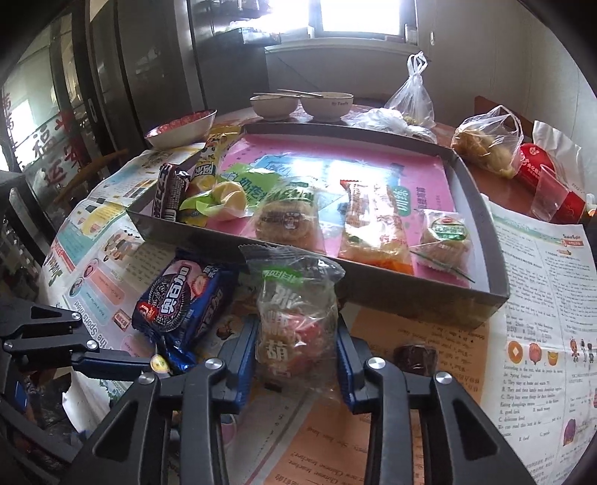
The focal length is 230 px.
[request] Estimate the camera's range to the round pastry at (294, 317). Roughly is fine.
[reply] Roughly 9 centimetres.
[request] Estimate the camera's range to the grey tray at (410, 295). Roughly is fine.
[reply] Roughly 11 centimetres.
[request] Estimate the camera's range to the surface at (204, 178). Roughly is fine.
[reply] Roughly 19 centimetres.
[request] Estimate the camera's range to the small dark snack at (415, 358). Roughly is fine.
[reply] Roughly 9 centimetres.
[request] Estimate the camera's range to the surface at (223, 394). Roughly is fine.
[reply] Roughly 7 centimetres.
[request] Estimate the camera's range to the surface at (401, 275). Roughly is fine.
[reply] Roughly 10 centimetres.
